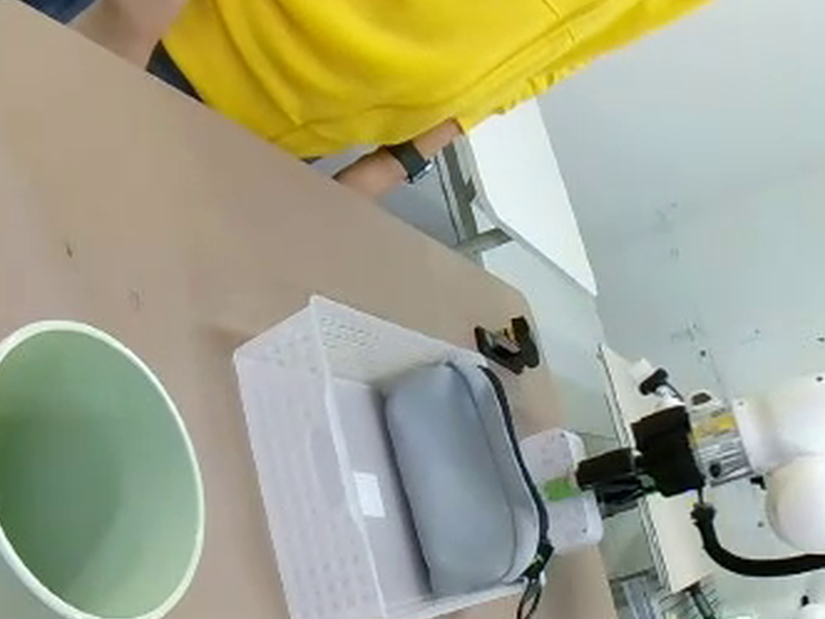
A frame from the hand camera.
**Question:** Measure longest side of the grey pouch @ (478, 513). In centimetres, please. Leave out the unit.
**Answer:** 18.2

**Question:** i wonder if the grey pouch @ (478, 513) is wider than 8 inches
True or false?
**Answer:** False

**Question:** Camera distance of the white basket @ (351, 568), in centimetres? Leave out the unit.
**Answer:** 53.1

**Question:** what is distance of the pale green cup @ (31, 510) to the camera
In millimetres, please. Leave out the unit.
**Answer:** 289

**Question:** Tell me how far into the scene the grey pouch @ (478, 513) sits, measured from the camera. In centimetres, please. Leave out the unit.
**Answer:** 68.3

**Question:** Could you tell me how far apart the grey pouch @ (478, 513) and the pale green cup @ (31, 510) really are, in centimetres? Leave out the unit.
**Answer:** 42.6

